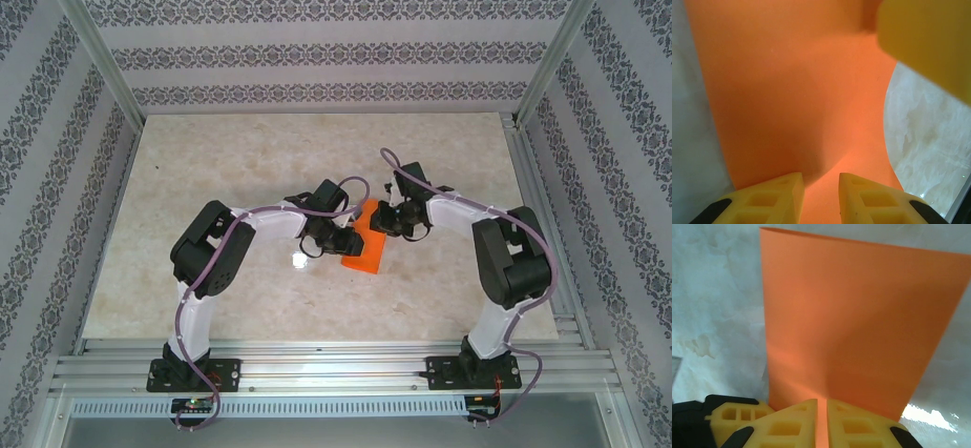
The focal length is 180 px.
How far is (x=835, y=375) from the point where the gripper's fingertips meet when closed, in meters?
0.028

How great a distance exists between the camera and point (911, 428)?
0.329 feet

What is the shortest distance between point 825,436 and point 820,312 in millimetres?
88

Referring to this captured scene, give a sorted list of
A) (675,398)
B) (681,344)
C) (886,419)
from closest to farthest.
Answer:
(886,419)
(681,344)
(675,398)

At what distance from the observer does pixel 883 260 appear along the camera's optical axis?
87 mm

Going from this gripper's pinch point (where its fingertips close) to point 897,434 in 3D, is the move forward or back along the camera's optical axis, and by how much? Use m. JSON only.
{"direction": "back", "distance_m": 0.034}

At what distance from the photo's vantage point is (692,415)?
11.7 centimetres

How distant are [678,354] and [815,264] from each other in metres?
0.232

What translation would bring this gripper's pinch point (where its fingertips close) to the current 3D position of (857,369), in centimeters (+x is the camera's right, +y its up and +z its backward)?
(2.1, 1.7, -1.5)

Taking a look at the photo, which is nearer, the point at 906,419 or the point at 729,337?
the point at 906,419

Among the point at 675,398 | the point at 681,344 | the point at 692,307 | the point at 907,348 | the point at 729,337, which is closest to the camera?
the point at 907,348

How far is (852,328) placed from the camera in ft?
0.339

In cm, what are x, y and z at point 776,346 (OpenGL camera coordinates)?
(-3.4, -0.6, -13.8)

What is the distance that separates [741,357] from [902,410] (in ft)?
0.449

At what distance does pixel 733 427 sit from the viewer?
121 millimetres

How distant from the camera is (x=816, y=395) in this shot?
0.129m

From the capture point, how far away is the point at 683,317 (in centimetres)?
20.7

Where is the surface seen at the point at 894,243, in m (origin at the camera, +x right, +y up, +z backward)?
(0.035, 0.045, -0.086)

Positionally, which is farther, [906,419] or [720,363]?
[720,363]

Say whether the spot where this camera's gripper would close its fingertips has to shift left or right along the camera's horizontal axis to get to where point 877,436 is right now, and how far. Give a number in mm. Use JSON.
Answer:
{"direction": "right", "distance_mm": 17}

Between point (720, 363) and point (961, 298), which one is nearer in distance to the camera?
point (961, 298)

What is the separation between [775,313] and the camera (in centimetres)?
13.1

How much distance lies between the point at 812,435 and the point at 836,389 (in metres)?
0.055

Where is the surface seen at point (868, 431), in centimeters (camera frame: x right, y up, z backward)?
(1.8, -3.5, -6.8)

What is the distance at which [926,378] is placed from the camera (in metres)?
0.091

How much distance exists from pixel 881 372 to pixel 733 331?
0.433 ft

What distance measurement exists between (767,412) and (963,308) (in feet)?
0.470
